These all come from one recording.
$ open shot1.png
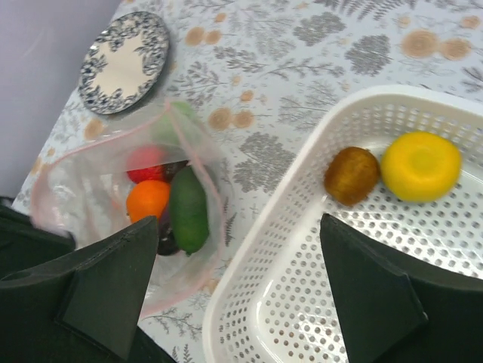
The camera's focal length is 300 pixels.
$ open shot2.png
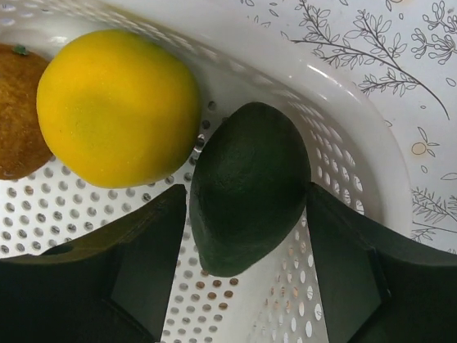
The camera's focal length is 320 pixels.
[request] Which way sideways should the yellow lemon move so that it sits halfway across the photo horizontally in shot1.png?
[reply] Left.
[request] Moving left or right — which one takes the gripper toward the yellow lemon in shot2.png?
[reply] Left.
